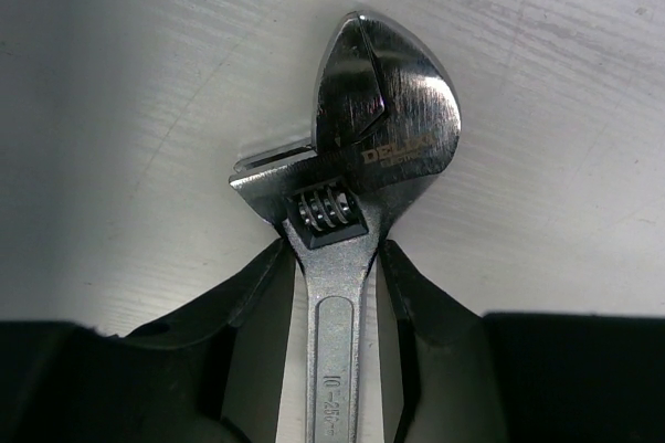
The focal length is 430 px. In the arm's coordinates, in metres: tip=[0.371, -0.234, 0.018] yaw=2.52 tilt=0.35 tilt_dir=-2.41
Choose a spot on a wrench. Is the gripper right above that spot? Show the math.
Wrench: pixel (382, 136)
Going straight down, the gripper lands at: (333, 248)
Offset right in the image ≈ 0.014 m
Offset up in the image ≈ 0.047 m
Image right, in the arm's axes = (cos(yaw), sin(yaw)) = (cos(2.52), sin(2.52)) = (-0.813, 0.582)
Image up, in the arm's axes = (-sin(yaw), cos(yaw)) = (-0.582, -0.813)
Move = offset right * image right + offset up * image up = 0.014 * (-0.813, 0.582) + 0.047 * (-0.582, -0.813) = (-0.039, -0.030) m
New position = tip + move = (0.371, -0.234) + (-0.039, -0.030) = (0.332, -0.264) m
Length of the move = sqrt((-0.039)^2 + (-0.030)^2) = 0.049 m
Lined up (within 0.02 m)? 0.049 >= 0.02, so no
